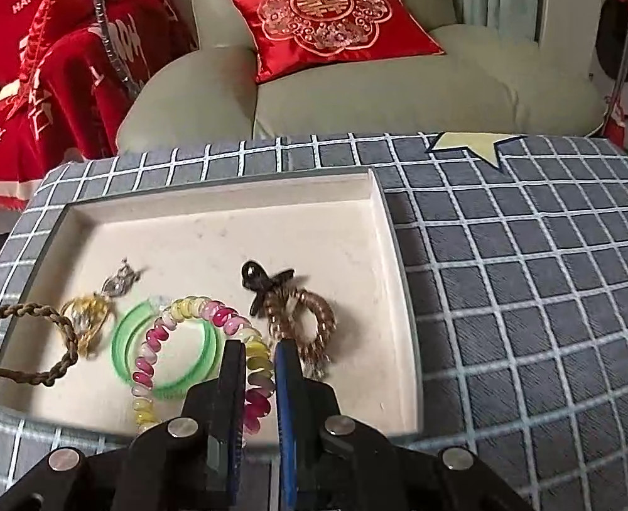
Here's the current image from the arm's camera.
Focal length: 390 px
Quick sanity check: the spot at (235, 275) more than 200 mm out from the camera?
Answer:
yes
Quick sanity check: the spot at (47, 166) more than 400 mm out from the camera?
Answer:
yes
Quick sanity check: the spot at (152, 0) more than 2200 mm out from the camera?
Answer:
no
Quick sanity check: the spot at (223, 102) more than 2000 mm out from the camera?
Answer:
no
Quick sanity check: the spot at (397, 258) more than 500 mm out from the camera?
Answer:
no
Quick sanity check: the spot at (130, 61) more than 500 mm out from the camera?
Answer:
yes
